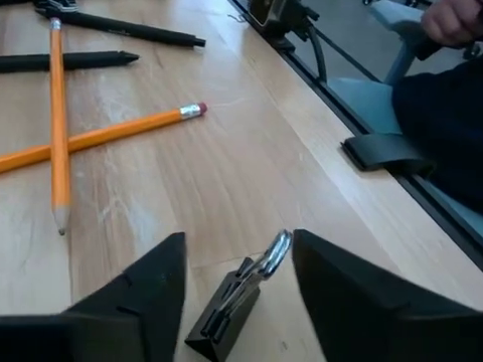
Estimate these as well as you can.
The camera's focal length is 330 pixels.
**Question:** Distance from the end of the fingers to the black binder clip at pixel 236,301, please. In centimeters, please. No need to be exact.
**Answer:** 2 centimeters.

